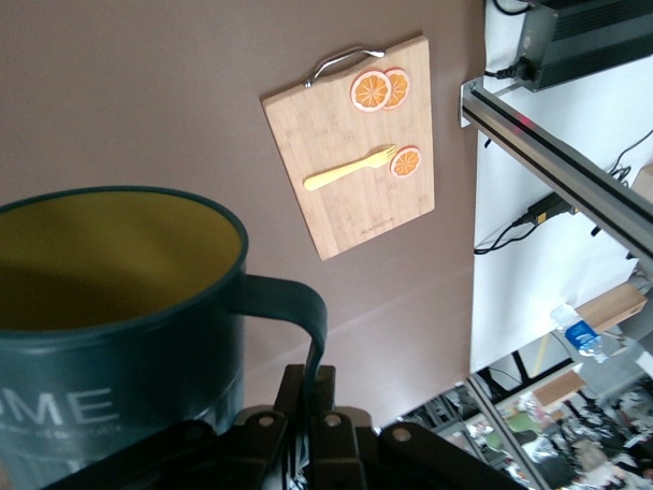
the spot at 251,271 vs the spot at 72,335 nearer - The spot at 72,335.
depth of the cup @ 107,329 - 0.090 metres.
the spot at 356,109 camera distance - 0.582 metres.
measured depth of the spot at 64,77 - 0.443 metres.
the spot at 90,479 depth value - 0.093 metres.
